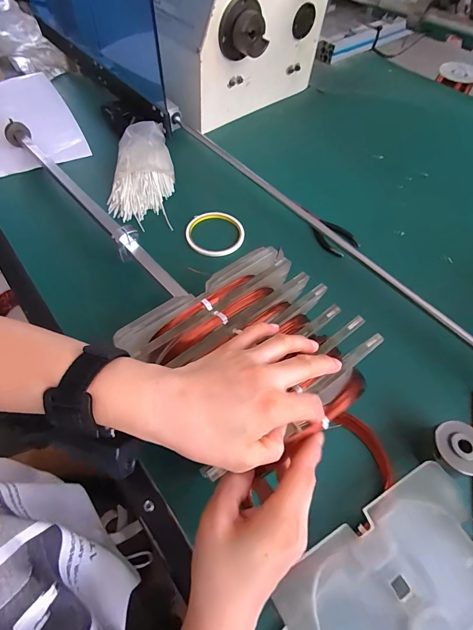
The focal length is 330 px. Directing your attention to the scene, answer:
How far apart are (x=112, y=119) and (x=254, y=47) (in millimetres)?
305

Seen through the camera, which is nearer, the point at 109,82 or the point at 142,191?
the point at 142,191

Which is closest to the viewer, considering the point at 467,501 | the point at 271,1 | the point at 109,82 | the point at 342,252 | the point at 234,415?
the point at 234,415

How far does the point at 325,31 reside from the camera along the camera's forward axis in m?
0.84

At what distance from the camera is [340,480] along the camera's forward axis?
35.2 cm

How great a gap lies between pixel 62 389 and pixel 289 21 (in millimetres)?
755

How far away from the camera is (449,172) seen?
2.048 ft

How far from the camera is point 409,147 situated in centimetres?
67.3

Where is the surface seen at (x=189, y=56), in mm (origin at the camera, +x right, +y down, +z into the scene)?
(-85, -452, 559)

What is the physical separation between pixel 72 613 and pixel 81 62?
104.5cm

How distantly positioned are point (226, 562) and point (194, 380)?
112 mm

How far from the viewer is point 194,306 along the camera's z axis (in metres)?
0.32

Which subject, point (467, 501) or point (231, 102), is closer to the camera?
point (467, 501)

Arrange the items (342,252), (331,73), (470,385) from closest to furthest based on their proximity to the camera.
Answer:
(470,385) < (342,252) < (331,73)

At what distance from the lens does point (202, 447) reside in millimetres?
216

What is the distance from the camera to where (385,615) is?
29.5 centimetres

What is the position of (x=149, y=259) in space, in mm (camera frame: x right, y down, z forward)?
(-119, -75, 435)

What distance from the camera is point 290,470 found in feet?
0.79

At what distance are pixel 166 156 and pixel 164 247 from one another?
18.7 cm

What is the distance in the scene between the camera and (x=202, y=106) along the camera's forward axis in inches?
24.09

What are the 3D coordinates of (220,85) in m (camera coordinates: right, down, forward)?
(-0.035, -0.434, 0.614)

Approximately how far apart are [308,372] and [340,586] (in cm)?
19.2

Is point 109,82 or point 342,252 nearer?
point 342,252
